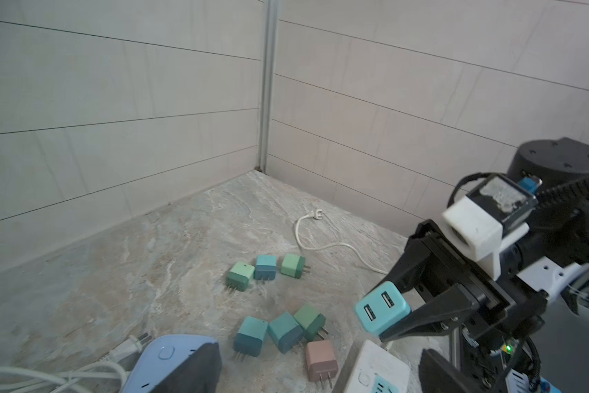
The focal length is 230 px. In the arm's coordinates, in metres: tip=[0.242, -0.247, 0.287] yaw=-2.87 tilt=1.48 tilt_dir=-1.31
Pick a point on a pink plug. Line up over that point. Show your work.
Pink plug: at (321, 359)
Spot straight below the gripper: below the image
Error right in the image ≈ 0.050 m
Error up in the image ≈ 0.143 m
Image right, in the arm's axes = (cos(yaw), sin(yaw)) = (cos(-2.87), sin(-2.87)) = (-0.963, -0.268)
Image up, in the arm's axes = (-sin(yaw), cos(yaw)) = (0.268, -0.963)
Move = error right * image right + error up * image up = 0.050 * (-0.963, -0.268) + 0.143 * (0.268, -0.963) = (-0.010, -0.151) m
Target = tip + move = (0.242, -0.247) + (-0.010, -0.151) = (0.232, -0.398) m
Length of the move = sqrt((-0.010)^2 + (-0.151)^2) = 0.151 m
Lined up already (within 0.02 m)? 0.151 >= 0.02, so no
